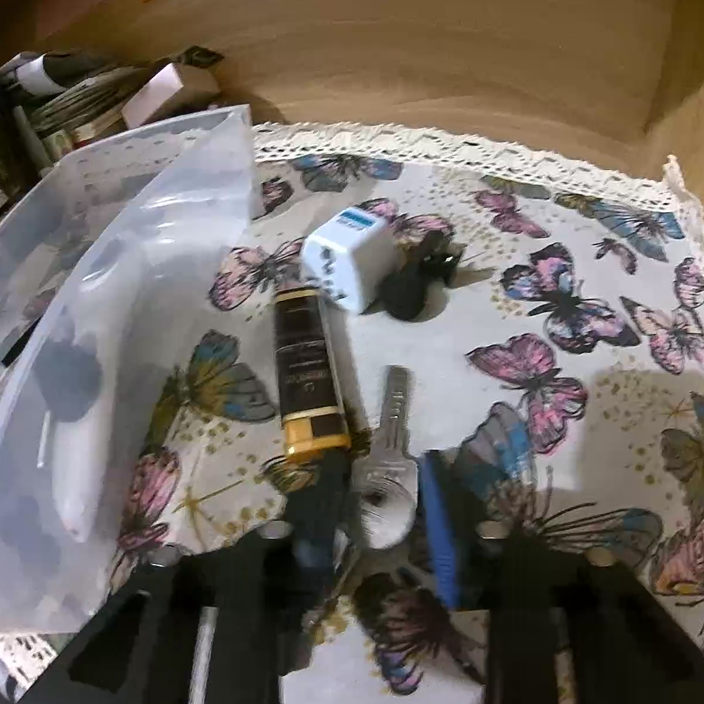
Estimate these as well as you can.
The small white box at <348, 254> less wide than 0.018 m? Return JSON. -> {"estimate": false}
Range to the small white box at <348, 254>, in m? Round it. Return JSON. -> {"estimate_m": 0.14}
